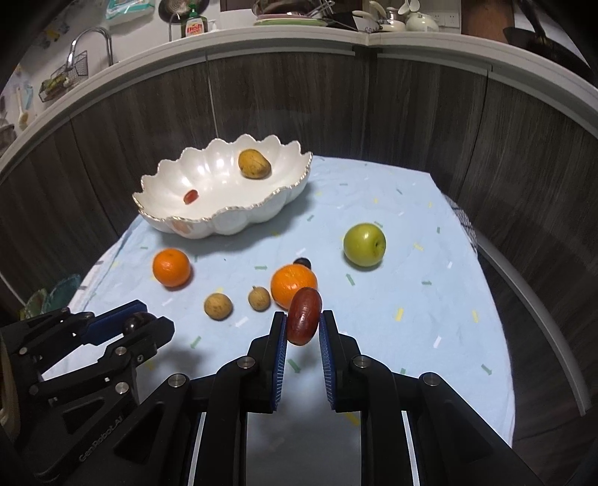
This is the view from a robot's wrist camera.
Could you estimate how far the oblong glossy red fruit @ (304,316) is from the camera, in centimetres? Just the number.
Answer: 11.4
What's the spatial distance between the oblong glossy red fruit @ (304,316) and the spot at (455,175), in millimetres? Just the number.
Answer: 467
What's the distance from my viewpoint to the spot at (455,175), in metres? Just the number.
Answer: 0.386
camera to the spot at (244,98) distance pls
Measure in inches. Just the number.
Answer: 18.1
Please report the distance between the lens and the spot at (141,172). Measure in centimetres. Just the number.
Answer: 47.8
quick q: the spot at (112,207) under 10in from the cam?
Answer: No
